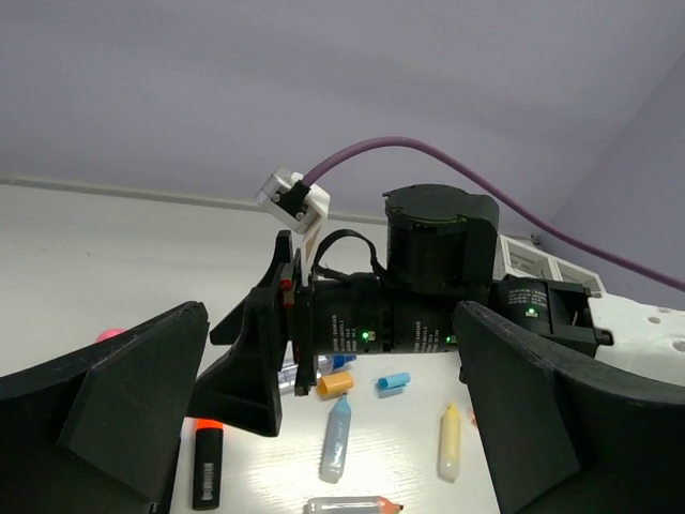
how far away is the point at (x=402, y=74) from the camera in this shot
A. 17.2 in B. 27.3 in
B.
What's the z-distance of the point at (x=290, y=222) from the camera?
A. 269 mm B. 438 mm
A.
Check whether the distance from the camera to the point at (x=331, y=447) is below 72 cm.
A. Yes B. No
A.
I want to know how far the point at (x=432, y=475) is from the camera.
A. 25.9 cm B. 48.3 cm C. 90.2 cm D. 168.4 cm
B.
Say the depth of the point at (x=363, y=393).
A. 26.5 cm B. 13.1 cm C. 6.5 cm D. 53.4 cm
D.
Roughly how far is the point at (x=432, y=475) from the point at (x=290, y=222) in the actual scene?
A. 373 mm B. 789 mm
A.
